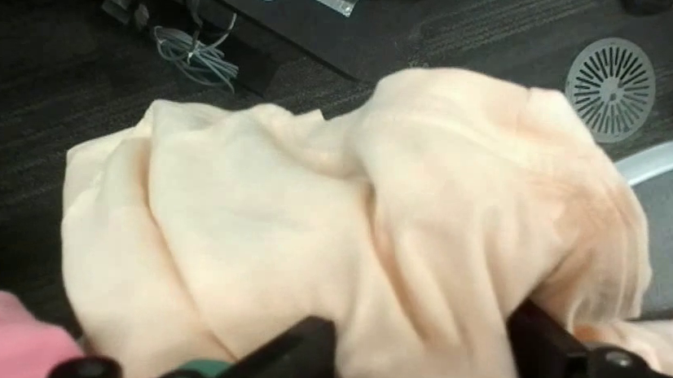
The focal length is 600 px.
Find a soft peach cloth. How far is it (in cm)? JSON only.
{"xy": [430, 208], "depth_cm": 14.1}
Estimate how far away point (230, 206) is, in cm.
15.5
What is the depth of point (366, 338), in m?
0.141
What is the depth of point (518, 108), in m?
0.152
